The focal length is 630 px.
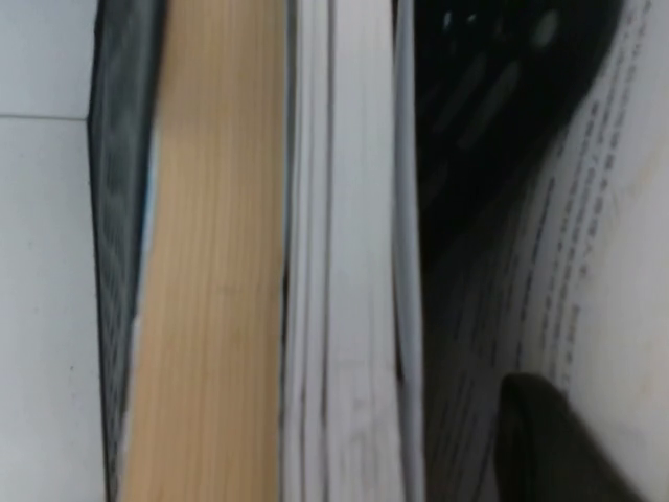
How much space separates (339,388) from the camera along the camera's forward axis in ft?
0.404

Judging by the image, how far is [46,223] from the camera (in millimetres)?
337

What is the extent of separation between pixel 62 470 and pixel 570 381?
26.2 cm

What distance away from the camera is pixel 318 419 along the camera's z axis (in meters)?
0.123

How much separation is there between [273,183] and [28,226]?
0.246 m

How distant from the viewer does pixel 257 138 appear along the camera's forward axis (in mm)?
137

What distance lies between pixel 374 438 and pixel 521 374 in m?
0.031

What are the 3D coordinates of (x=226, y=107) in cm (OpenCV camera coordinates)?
(-2.3, -3.3, 13.8)

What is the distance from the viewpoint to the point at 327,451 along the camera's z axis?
0.402ft

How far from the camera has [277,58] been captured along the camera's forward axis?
0.461 feet

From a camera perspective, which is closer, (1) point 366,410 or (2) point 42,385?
(1) point 366,410

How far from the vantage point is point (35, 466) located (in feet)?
1.016

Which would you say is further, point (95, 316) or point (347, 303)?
point (95, 316)

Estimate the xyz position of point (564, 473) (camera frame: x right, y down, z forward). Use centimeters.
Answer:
(2.9, 2.6, 7.8)

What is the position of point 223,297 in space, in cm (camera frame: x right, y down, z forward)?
(-2.2, 0.8, 13.1)

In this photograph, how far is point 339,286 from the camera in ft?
0.413

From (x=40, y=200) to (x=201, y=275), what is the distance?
9.68 inches

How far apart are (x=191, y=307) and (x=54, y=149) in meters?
0.259

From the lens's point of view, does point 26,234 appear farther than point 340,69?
Yes

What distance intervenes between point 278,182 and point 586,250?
7.5 cm

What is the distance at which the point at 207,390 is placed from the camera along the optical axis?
0.127 metres
